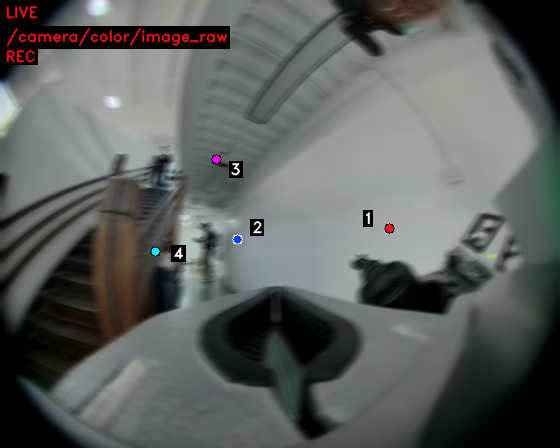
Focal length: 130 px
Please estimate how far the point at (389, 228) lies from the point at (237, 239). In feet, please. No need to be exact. 9 feet
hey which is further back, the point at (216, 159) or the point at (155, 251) The point at (216, 159)
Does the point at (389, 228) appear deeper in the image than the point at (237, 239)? No
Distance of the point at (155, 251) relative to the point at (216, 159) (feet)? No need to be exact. 6 feet
